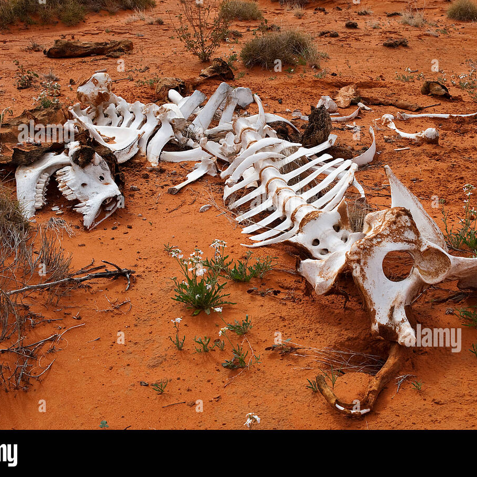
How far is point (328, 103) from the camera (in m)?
7.047
